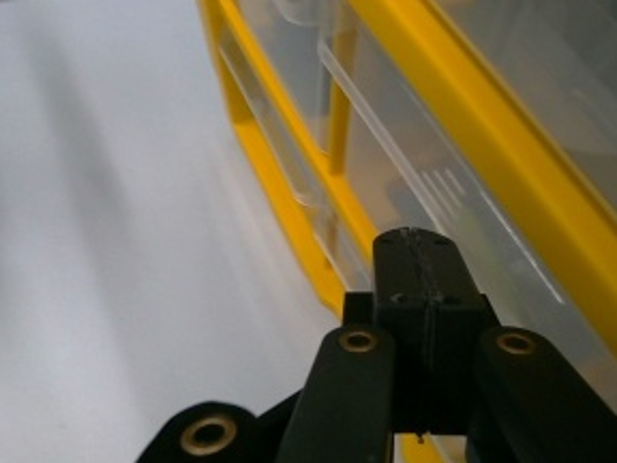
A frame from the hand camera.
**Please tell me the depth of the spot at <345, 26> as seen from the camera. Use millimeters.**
It's about 126 mm away.

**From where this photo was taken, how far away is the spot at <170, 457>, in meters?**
Roughly 0.057 m.

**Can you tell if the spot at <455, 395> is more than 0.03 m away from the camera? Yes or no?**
Yes

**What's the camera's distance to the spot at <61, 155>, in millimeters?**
Close to 343 mm.

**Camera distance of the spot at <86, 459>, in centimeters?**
It's 25.5 cm away.

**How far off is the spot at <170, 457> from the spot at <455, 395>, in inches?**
The distance is about 1.9 in.

